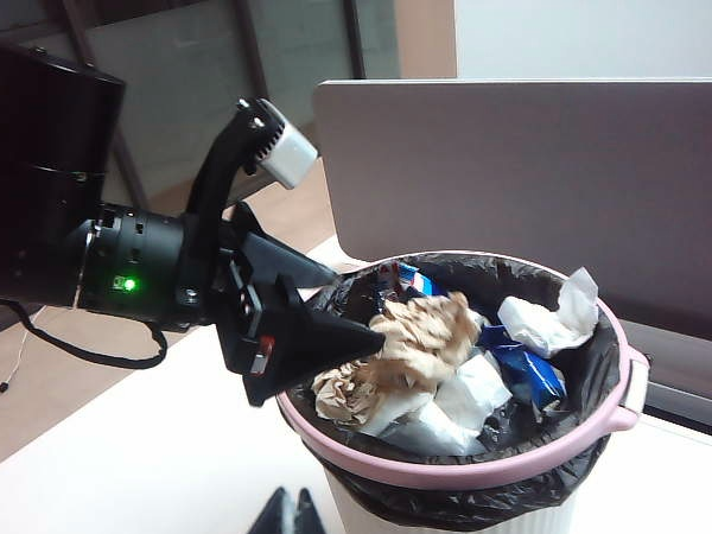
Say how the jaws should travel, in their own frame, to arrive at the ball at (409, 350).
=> Right by 1.9 inches, down by 5.2 inches, forward by 8.1 inches
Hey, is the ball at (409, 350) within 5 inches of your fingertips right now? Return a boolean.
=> False
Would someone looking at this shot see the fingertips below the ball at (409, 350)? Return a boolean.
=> True
